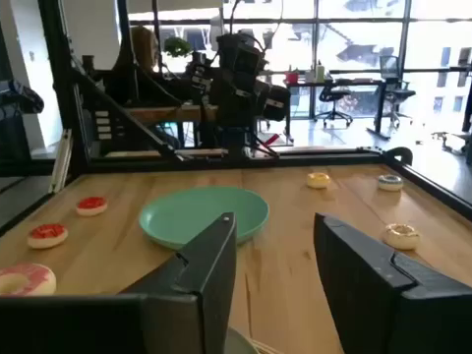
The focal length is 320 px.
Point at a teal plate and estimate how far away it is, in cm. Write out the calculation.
Location: (181, 212)
Opposite edges: (140, 222), (269, 210)
Apparent span = √((269 − 140)² + (222 − 210)²) = 130 px
Real span ≈ 19.5 cm
Depth = focal length × real span / apparent span = 320 × 19.5 / 130 = 48.0 cm
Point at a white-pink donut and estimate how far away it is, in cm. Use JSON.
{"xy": [24, 279], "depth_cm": 34.1}
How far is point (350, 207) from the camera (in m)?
0.558
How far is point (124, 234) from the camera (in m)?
0.481
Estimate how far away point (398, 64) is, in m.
4.436
